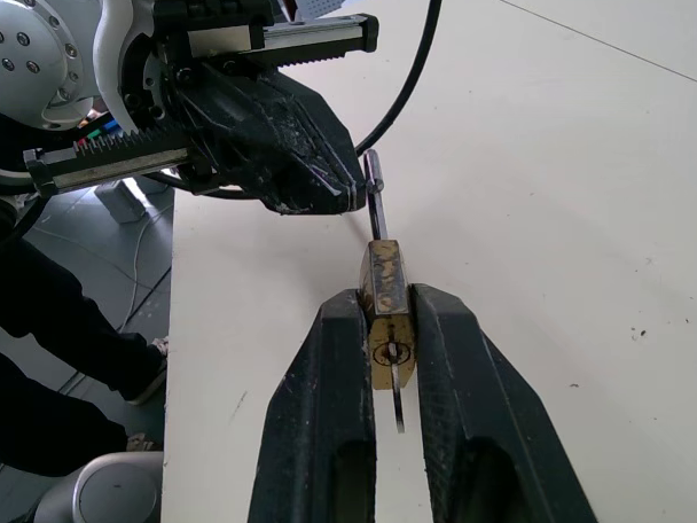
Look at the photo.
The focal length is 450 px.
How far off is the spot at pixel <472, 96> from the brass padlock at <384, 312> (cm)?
~28.4 cm.
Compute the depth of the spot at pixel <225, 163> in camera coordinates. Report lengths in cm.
~12.9 cm.
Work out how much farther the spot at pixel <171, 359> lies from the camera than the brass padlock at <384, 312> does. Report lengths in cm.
~16.6 cm.
